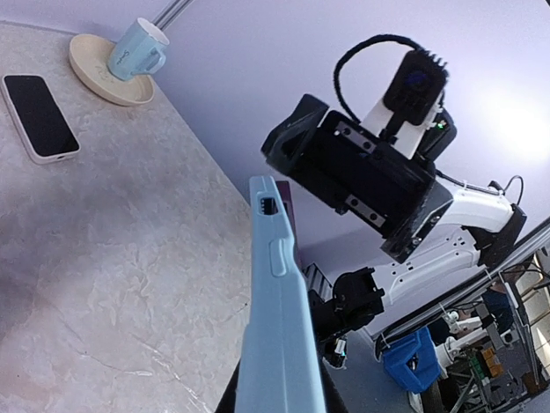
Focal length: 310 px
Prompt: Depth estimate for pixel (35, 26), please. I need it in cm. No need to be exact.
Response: approx. 38 cm

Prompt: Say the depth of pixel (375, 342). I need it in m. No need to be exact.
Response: approx. 0.75 m

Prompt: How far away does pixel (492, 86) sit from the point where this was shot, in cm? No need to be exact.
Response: approx. 54 cm

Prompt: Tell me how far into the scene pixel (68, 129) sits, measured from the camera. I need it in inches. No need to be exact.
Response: approx. 13 in

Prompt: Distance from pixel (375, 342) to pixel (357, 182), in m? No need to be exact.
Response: approx. 0.67 m

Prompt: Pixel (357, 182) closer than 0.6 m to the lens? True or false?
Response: true

